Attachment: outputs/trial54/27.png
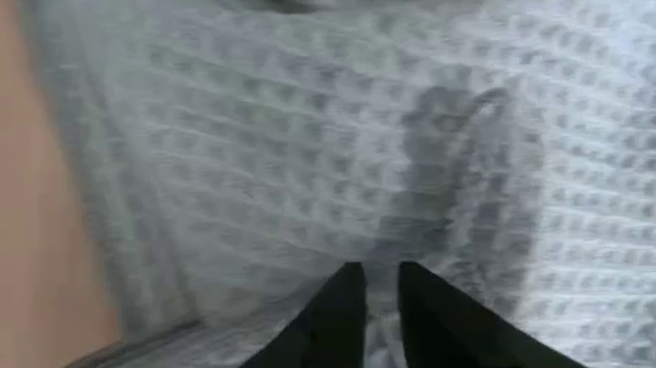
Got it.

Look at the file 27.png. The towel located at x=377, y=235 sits 0.120 m from the camera.
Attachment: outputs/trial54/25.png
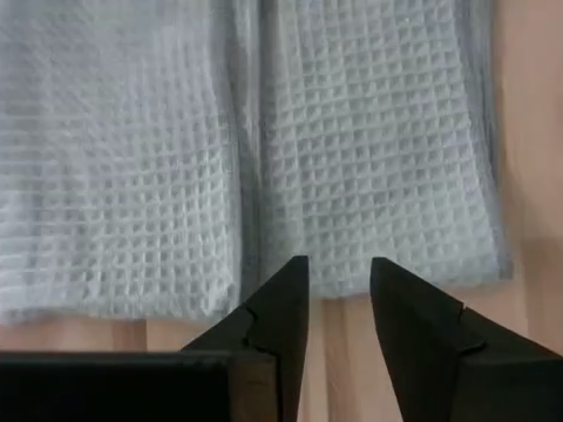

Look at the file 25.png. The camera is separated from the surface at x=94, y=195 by 0.194 m.
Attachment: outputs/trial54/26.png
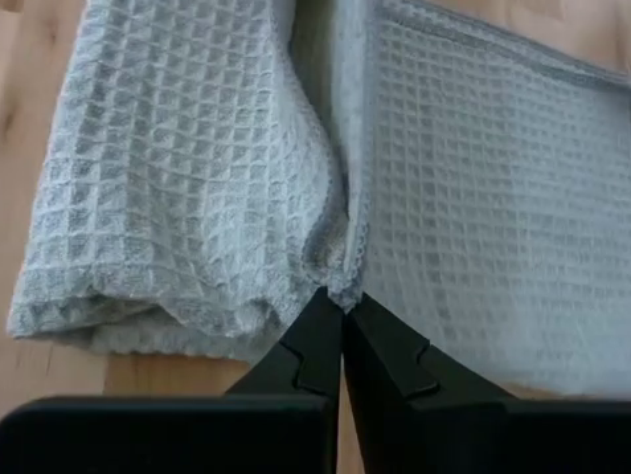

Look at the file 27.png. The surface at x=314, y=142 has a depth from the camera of 0.117 m.
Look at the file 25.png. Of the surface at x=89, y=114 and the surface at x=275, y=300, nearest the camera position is the surface at x=275, y=300.
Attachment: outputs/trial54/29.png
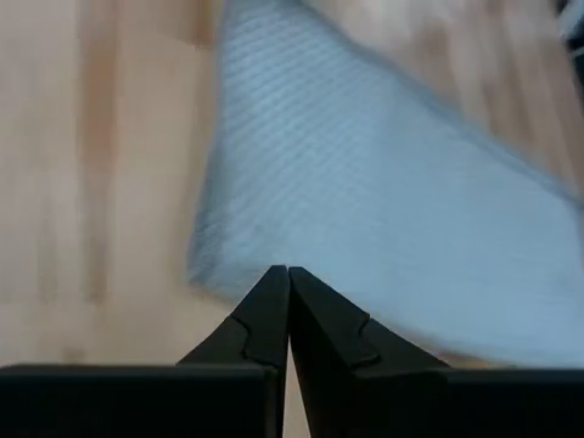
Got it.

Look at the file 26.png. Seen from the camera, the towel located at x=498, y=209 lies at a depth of 0.188 m.
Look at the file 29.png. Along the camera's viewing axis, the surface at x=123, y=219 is 0.127 m out.
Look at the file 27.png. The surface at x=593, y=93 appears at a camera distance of 0.123 m.
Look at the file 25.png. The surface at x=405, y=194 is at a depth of 0.175 m.
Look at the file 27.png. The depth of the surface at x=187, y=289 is 0.121 m.
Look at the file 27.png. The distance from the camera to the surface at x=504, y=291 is 0.118 m.
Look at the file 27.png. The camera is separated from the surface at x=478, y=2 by 0.116 m.
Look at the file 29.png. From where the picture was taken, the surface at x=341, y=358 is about 0.062 m away.
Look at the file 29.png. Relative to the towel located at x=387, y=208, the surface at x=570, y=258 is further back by 0.136 m.
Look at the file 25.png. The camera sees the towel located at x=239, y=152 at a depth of 0.184 m.
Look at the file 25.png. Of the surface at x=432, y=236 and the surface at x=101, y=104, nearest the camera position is the surface at x=432, y=236.
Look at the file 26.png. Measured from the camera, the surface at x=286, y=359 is 0.068 m away.
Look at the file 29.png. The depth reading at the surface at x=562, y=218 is 0.367 m.
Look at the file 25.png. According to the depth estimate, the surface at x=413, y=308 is 0.072 m from the camera.
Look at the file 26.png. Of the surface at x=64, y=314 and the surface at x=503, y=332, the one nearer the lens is the surface at x=64, y=314.
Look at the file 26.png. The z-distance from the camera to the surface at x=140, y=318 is 0.129 m.
